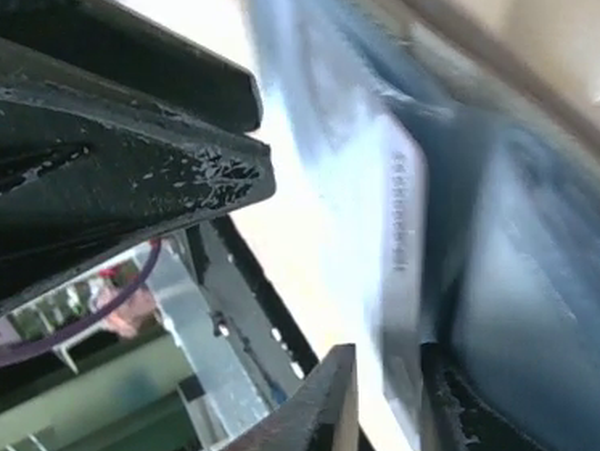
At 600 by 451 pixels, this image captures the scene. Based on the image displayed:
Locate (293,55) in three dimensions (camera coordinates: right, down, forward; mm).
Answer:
(-1, -29, 124)

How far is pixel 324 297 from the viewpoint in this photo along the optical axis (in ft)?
0.703

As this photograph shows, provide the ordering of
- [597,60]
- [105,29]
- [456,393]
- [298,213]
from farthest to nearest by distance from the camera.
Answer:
[298,213], [105,29], [456,393], [597,60]

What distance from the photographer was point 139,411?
16.539 ft

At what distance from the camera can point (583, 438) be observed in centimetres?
8.8

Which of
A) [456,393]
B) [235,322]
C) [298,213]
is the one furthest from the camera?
[235,322]

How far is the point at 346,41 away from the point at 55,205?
60mm

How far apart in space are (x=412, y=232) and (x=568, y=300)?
0.031m

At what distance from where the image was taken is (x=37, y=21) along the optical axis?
13.9 centimetres

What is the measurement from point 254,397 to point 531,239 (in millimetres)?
370

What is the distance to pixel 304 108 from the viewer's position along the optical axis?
0.132 m

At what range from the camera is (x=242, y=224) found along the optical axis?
0.921ft

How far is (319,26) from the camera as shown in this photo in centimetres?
10.9

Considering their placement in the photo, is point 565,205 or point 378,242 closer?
point 565,205

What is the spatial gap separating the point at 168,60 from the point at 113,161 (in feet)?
0.109

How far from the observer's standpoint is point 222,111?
15.9cm

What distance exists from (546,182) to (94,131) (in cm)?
7.4

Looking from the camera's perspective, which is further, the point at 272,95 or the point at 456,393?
the point at 272,95

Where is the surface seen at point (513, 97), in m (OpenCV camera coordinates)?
(0.027, -0.016, 0.085)

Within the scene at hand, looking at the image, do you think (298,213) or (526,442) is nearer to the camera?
(526,442)

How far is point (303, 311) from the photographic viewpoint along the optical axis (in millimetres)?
249

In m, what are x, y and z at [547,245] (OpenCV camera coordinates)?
(0.030, 0.002, 0.082)

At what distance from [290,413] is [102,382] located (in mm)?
5195
